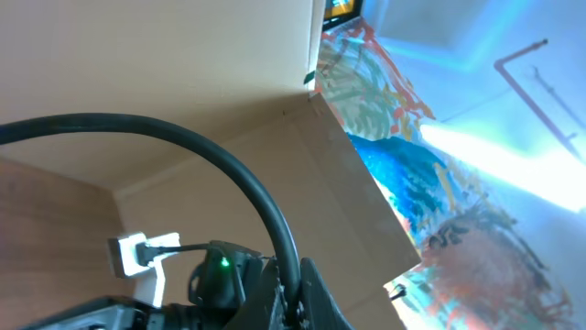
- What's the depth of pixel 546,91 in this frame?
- ~73.9 in
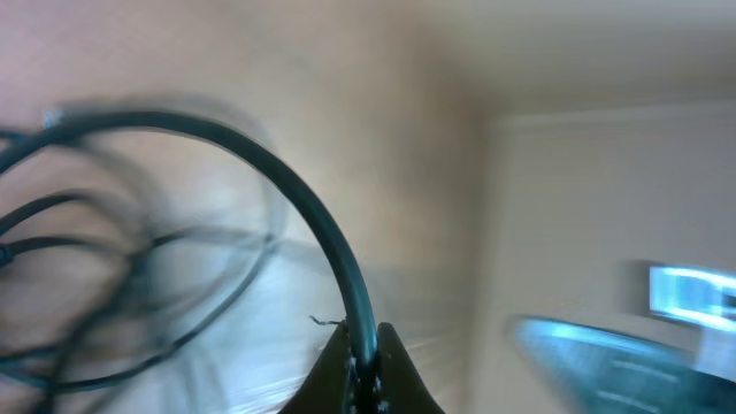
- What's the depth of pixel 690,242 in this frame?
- ~26.4 in
